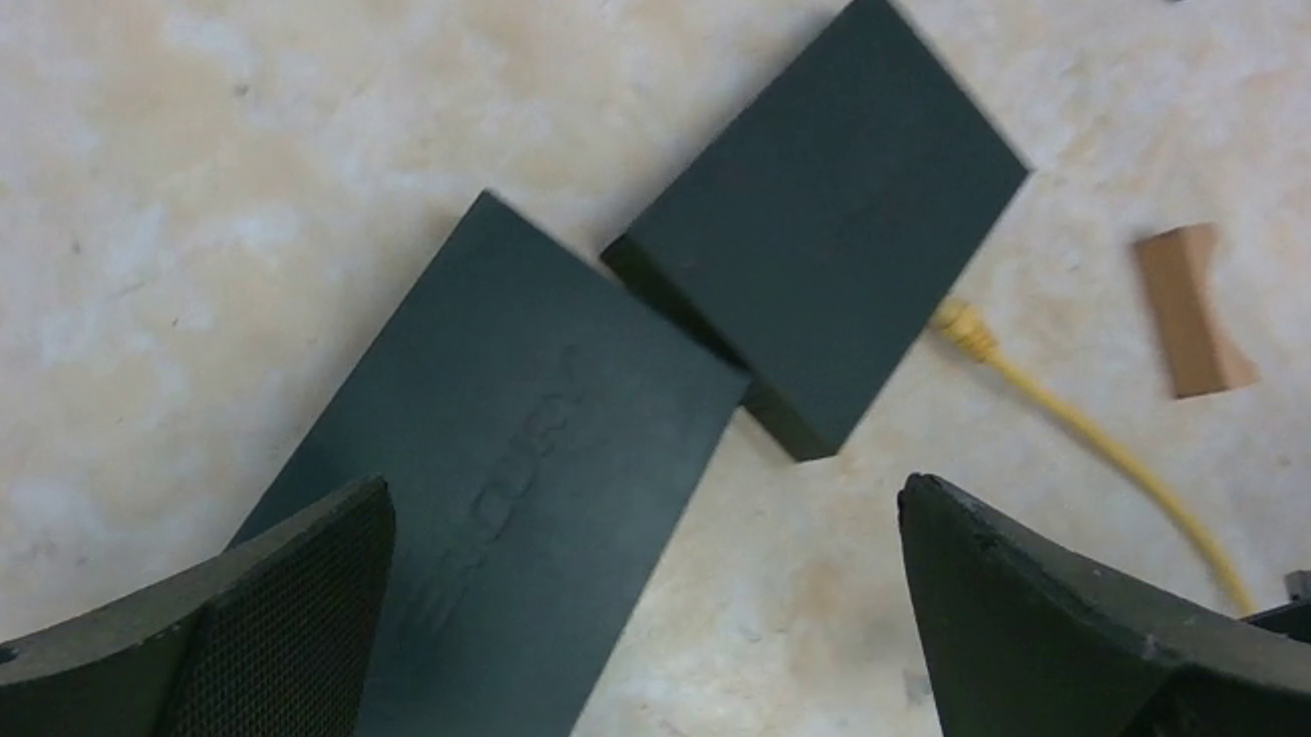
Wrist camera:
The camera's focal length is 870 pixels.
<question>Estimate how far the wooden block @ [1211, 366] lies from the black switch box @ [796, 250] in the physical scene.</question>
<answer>22 cm</answer>
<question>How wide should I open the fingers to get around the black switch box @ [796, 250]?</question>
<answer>10 cm</answer>
